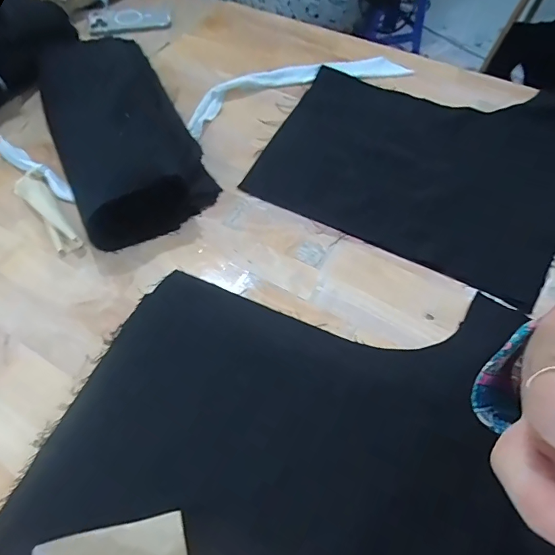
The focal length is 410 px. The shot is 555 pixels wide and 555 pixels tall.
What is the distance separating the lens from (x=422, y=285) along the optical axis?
48.7cm

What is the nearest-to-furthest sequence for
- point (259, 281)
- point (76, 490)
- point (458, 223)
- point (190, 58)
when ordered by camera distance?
point (76, 490) < point (259, 281) < point (458, 223) < point (190, 58)

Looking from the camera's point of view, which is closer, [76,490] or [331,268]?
[76,490]

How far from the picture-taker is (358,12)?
1047 mm

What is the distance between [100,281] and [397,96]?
1.823ft

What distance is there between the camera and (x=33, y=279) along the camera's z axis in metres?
0.500

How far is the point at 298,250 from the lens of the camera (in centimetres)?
52.1

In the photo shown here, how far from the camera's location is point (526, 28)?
1.441 m

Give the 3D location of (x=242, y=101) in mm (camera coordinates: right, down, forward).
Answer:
(-57, -291, 686)

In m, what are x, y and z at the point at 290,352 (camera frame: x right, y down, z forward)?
(0.013, 0.079, 0.435)

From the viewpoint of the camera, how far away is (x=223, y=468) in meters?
0.376

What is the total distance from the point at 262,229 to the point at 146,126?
0.674ft

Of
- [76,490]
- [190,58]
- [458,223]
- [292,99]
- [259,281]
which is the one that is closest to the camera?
[76,490]

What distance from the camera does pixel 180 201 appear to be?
21.26 inches

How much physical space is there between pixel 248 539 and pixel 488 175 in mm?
516

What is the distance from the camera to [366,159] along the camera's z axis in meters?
0.584

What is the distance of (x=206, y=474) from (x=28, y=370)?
22.0cm

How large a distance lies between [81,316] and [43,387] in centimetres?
8.6

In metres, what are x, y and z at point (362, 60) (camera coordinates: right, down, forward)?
(0.150, -0.382, 0.729)

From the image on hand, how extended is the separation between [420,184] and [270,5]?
0.702 meters

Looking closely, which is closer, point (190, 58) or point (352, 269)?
point (352, 269)

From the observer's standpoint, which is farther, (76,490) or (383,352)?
(383,352)

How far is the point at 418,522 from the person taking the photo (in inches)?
13.91
